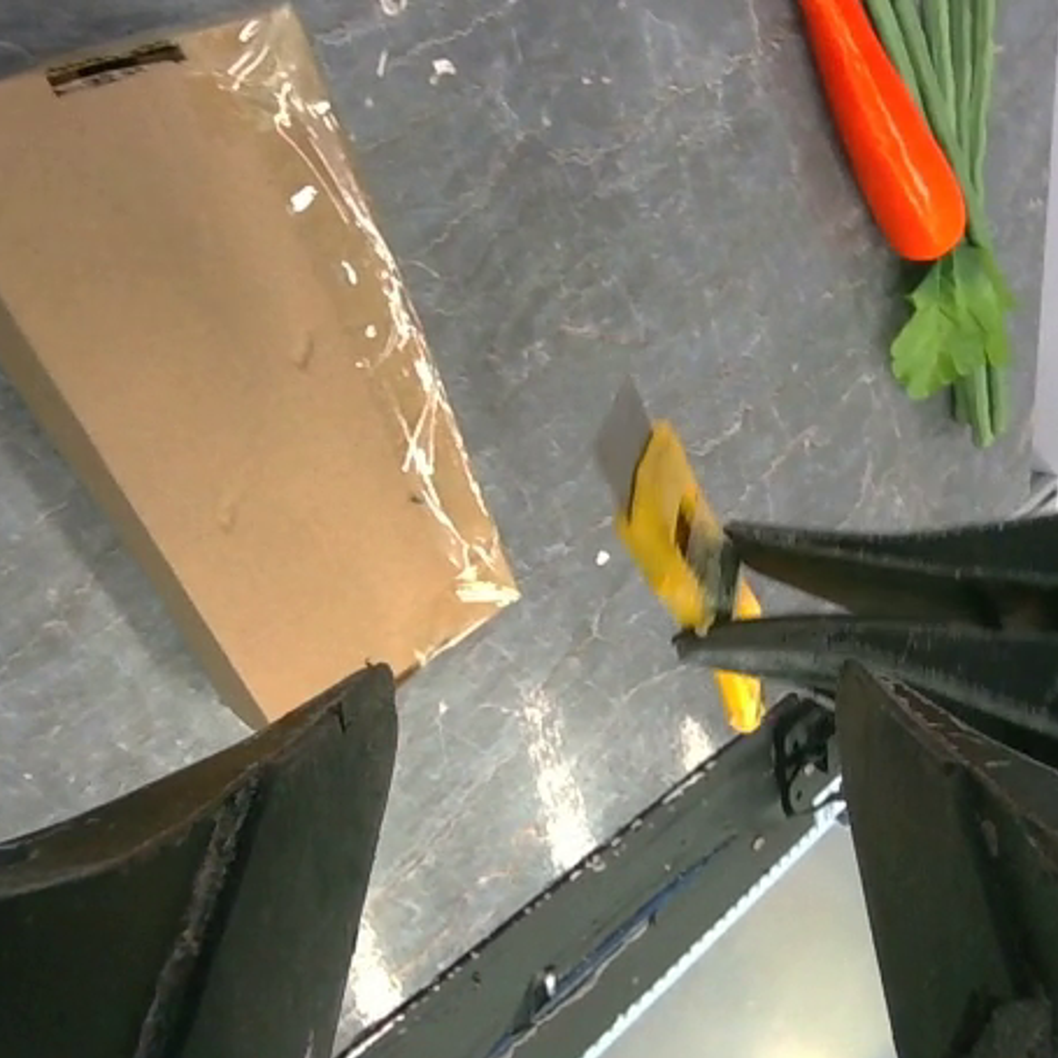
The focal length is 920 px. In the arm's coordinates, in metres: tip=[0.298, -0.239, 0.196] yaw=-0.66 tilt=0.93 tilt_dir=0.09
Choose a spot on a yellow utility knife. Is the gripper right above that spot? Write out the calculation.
Yellow utility knife: at (673, 533)
Going straight down, the gripper lands at: (259, 532)
Gap right in the picture ≈ 0.018 m
Gap up in the picture ≈ 0.021 m
Picture right, in the arm's axes = (cos(yaw), sin(yaw)) = (cos(-0.66), sin(-0.66)) = (0.790, -0.613)
Picture up, in the arm's axes = (-sin(yaw), cos(yaw)) = (0.613, 0.790)
Move = gap right · picture right + gap up · picture up = 0.018 · (0.790, -0.613) + 0.021 · (0.613, 0.790) = (0.027, 0.006) m
New position = tip + move = (0.298, -0.239) + (0.027, 0.006) = (0.325, -0.233) m
Length of the move = √(0.027² + 0.006²) = 0.028 m
Lined up (within 0.02 m)? 0.028 ≥ 0.02, so no
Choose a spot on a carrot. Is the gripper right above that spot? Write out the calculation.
Carrot: at (887, 129)
Going straight down, the gripper lands at: (259, 532)
Gap right in the picture ≈ 0.336 m
Gap up in the picture ≈ 0.135 m
Picture right, in the arm's axes = (cos(yaw), sin(yaw)) = (cos(-0.66), sin(-0.66)) = (0.790, -0.613)
Picture up, in the arm's axes = (-sin(yaw), cos(yaw)) = (0.613, 0.790)
Move = gap right · picture right + gap up · picture up = 0.336 · (0.790, -0.613) + 0.135 · (0.613, 0.790) = (0.348, -0.099) m
New position = tip + move = (0.298, -0.239) + (0.348, -0.099) = (0.646, -0.338) m
Length of the move = √(0.348² + (-0.099)²) = 0.362 m
Lined up (within 0.02 m)? 0.362 ≥ 0.02, so no
